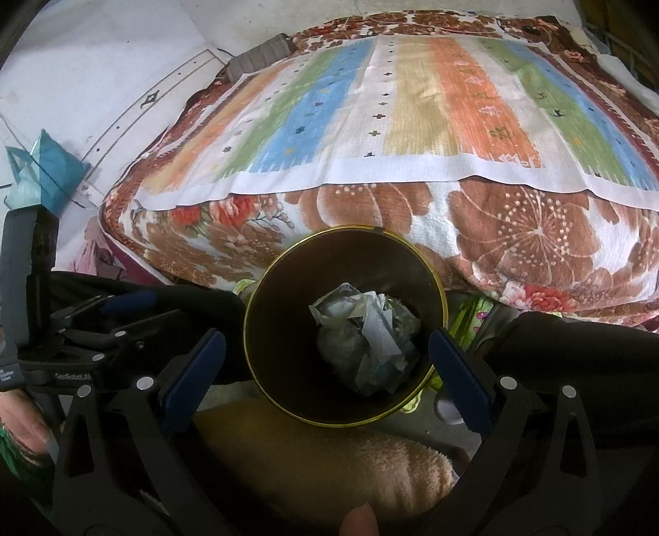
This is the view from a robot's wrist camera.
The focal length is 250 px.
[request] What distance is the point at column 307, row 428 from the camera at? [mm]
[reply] 262 millimetres.
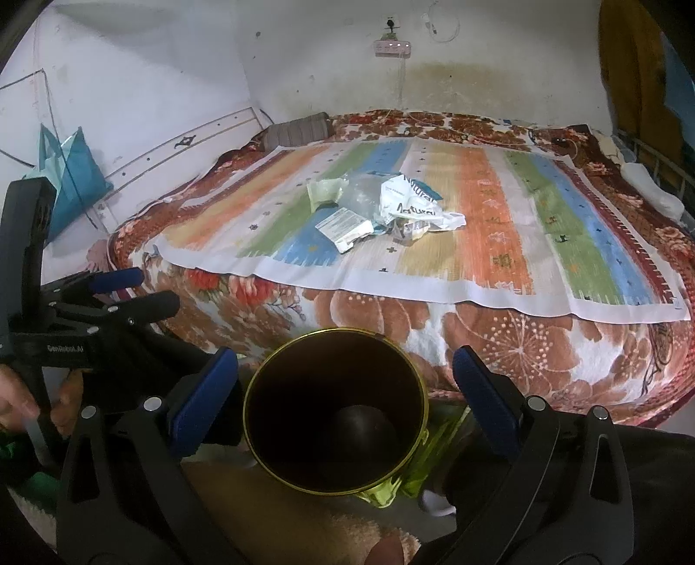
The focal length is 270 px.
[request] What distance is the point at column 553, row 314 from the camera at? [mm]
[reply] 282 millimetres.
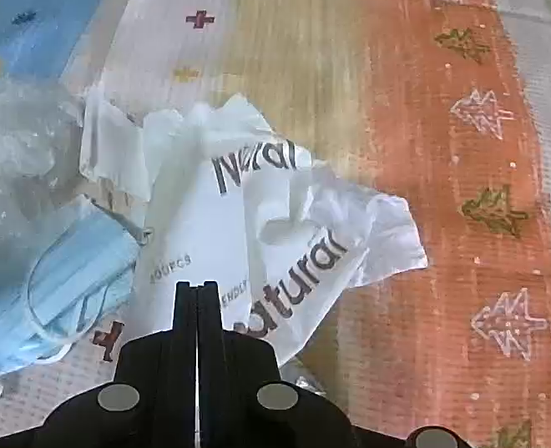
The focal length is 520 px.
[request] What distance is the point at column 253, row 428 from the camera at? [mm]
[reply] 84 millimetres.
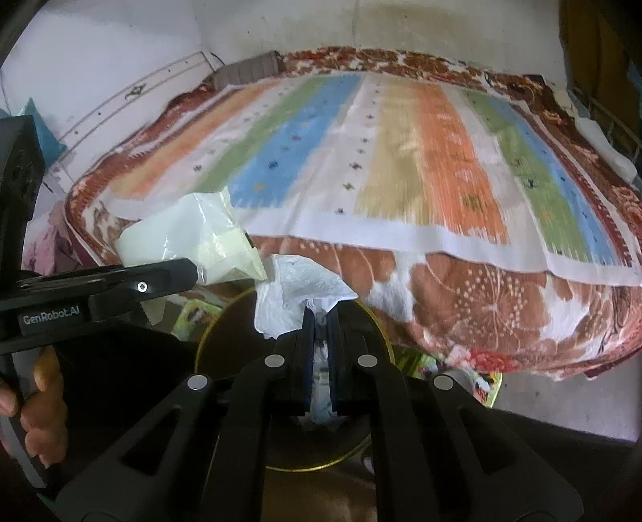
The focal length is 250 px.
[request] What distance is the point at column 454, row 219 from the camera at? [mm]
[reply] 291 millimetres.
